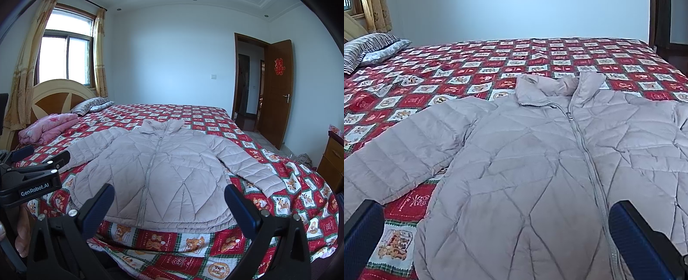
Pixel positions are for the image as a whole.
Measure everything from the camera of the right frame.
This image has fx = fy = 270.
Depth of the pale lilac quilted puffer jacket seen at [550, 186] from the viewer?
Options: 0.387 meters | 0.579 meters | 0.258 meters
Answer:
0.387 meters
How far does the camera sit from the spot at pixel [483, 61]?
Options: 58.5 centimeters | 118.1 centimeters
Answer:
118.1 centimeters
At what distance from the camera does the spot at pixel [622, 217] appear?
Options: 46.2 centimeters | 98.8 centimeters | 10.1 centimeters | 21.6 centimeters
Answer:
10.1 centimeters
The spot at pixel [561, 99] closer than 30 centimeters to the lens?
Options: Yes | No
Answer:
No
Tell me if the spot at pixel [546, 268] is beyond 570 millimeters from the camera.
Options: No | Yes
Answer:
No
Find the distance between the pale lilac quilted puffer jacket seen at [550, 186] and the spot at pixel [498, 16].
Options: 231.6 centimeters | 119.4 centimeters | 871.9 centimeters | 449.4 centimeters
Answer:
231.6 centimeters
